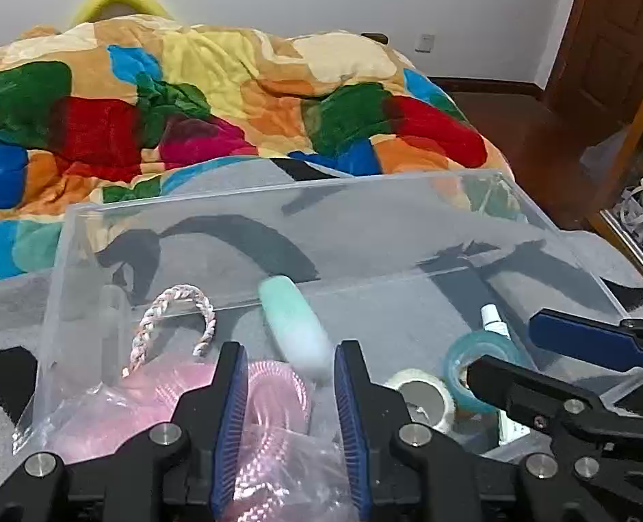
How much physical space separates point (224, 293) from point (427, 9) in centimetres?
186.0

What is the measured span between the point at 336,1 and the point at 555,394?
67.98 inches

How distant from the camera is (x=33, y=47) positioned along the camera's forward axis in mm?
491

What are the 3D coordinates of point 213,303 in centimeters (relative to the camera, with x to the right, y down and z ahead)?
(-6.3, 2.5, 23.9)

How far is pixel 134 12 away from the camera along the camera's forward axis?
3.916 feet

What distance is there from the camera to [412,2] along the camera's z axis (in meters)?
1.562

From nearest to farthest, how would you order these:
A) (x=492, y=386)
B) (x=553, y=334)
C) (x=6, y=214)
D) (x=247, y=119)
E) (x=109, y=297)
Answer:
(x=492, y=386)
(x=553, y=334)
(x=109, y=297)
(x=6, y=214)
(x=247, y=119)

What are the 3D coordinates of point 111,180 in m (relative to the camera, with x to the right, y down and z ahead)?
(-0.290, -0.110, 0.522)

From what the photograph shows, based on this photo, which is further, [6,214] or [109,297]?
[6,214]

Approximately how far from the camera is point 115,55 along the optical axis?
1.762ft

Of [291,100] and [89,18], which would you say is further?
[89,18]

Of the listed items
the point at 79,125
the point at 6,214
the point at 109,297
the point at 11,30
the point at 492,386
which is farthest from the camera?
the point at 11,30

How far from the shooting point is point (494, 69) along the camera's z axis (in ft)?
6.507

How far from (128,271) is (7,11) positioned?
1532mm

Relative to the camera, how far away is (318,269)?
251mm

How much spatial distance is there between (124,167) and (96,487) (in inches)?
22.28

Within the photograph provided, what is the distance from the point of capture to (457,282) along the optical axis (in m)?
0.277

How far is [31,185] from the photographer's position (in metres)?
0.435

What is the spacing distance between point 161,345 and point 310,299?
9.2 cm

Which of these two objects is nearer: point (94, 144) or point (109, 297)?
point (109, 297)

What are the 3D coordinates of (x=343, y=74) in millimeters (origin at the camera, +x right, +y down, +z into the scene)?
(42, -328, 689)

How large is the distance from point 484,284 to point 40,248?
17.37 inches

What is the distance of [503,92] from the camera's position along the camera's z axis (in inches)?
83.14
